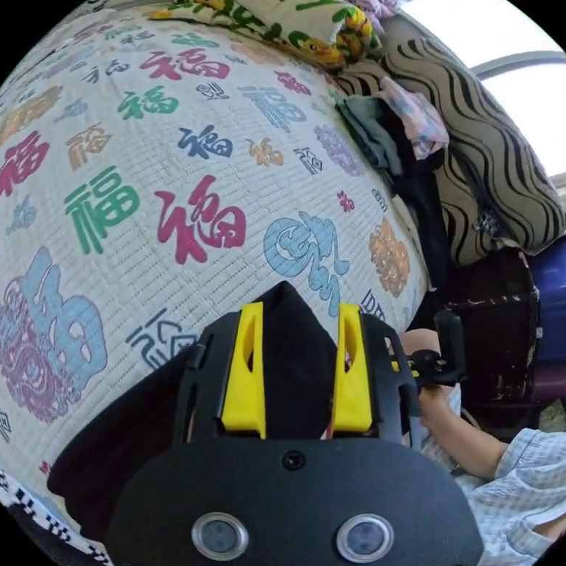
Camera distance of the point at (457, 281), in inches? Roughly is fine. Approximately 25 in.
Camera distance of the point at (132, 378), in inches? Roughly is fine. Approximately 7 in.
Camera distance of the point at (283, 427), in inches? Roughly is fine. Approximately 9 in.
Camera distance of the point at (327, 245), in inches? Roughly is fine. Approximately 13 in.
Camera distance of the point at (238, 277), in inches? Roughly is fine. Approximately 10 in.
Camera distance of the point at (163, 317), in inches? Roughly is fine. Approximately 8 in.
